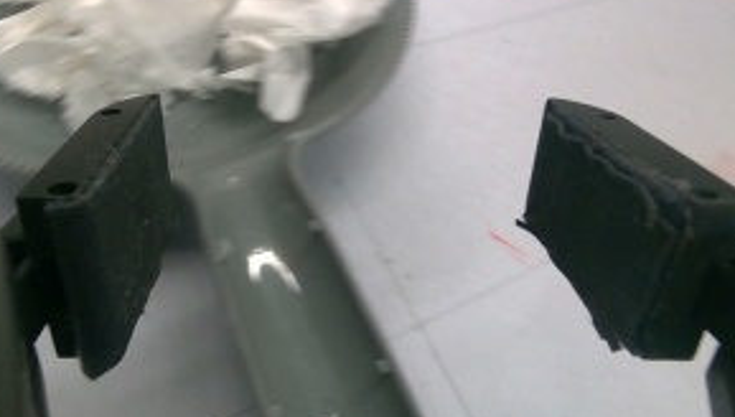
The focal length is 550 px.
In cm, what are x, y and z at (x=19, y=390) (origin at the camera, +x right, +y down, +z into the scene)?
(-3.4, 1.8, 5.2)

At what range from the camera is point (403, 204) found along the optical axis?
17.5 centimetres

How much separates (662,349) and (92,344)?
84 mm

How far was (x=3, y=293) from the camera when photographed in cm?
6.2

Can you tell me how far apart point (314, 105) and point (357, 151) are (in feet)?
0.067

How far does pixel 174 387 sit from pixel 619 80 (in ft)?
0.660

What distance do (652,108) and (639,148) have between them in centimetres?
15.5

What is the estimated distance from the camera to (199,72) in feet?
0.558

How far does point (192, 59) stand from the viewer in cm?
16.7

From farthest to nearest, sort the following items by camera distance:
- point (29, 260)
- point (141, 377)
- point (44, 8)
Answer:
point (44, 8), point (141, 377), point (29, 260)

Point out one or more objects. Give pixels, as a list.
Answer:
- grey handle (288, 301)

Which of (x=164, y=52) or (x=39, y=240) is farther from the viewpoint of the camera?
(x=164, y=52)

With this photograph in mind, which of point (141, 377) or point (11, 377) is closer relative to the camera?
point (11, 377)

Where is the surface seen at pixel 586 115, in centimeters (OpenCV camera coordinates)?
(3.9, -1.7, 10.2)

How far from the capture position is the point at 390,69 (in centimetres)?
18.1

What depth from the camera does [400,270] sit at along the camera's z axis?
0.165 metres

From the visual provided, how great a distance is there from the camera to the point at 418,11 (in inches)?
8.57

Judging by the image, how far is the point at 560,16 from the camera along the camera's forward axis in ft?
0.783
